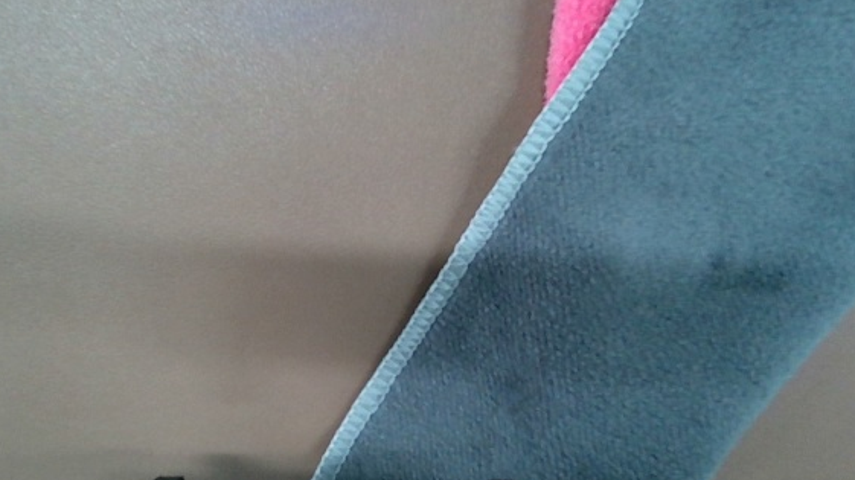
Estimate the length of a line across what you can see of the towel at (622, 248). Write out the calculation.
Physical size ~ 9.8 cm
Edge pixels: (503, 172), (801, 362)
Size in pixels = sqrt((801 - 503)**2 + (362 - 172)**2) = 353 px
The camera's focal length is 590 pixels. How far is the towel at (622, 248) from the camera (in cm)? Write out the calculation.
Depth = focal length * physical size / size in pixels = 590 * 9.8 / 353 = 16.4 cm
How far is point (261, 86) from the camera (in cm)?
14.9
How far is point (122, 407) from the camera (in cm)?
16.3
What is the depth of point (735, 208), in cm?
15.4
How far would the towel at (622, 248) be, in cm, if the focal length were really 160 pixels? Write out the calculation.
Depth = focal length * physical size / size in pixels = 160 * 9.8 / 353 = 4.4 cm
